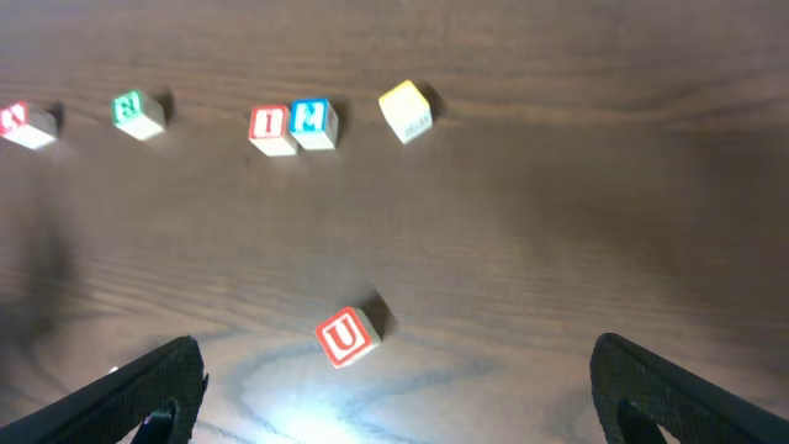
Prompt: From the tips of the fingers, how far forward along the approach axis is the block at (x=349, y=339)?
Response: In the gripper's forward direction, the gap from the tips to the block at (x=349, y=339) measures 0.138 m.

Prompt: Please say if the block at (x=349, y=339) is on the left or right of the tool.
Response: From the hand's current position, the block at (x=349, y=339) is to the left.

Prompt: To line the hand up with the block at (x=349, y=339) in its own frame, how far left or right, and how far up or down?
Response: Aligning the claw with the block at (x=349, y=339) in the gripper's frame takes 0.028 m left and 0.112 m down.

